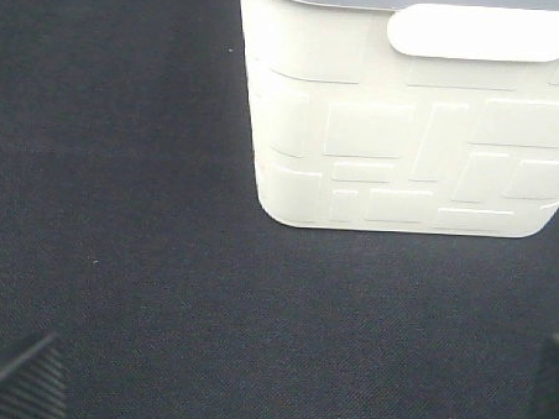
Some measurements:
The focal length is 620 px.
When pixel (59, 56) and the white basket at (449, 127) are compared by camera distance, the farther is pixel (59, 56).
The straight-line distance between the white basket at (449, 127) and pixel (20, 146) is 30.4 cm.
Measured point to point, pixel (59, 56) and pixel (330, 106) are 29.2 cm apart.
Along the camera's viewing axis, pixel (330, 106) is 32.8 cm out.
